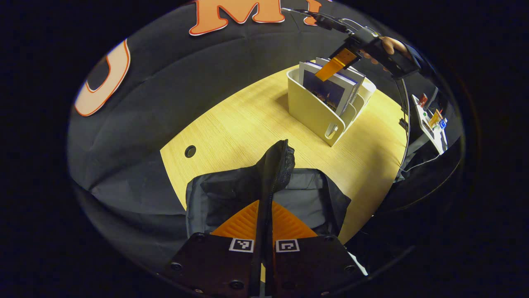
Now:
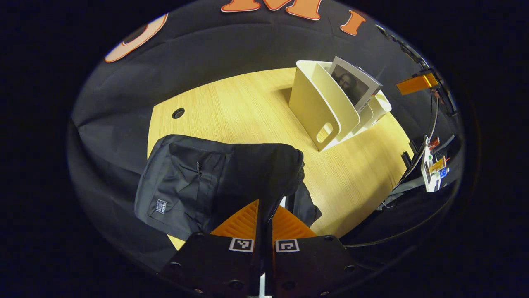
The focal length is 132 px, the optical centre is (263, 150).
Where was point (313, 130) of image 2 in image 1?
[320, 130]
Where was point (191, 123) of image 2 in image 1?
[209, 157]
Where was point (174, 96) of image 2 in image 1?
[176, 135]
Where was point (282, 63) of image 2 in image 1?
[266, 73]
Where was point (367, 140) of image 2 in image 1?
[366, 121]
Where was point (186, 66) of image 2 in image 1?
[177, 103]
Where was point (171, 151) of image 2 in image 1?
[204, 190]
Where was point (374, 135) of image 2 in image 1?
[370, 115]
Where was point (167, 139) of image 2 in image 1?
[196, 180]
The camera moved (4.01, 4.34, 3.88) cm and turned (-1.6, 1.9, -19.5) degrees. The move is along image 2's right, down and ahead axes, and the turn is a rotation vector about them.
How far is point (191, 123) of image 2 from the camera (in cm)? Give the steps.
In image 1: (209, 157)
Lens distortion: too large to triangulate
Estimated depth ≈ 36.4 cm
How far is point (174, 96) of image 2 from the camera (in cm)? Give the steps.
In image 1: (176, 135)
Lens distortion: too large to triangulate
Estimated depth ≈ 40.8 cm
